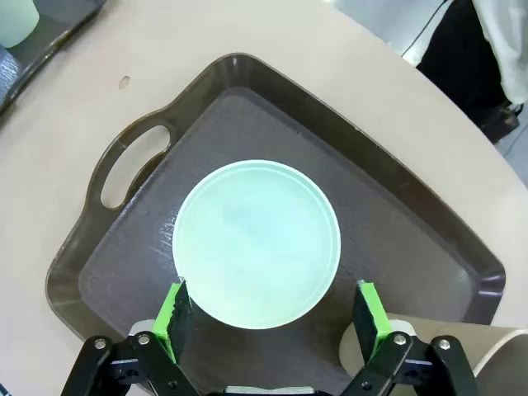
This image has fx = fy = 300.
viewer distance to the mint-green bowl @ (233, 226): 0.22 metres
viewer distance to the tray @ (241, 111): 0.26 metres
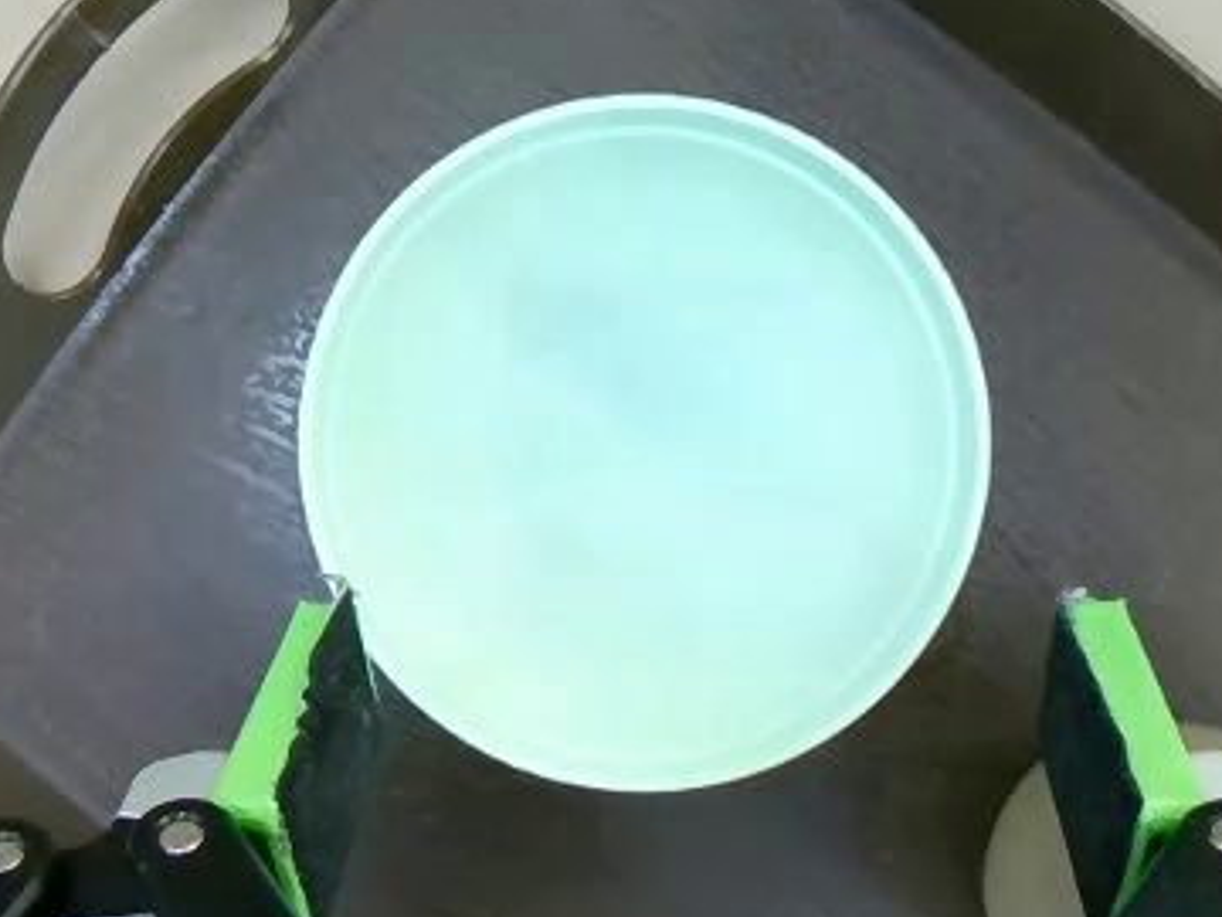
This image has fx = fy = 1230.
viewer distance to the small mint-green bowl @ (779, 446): 0.22 metres
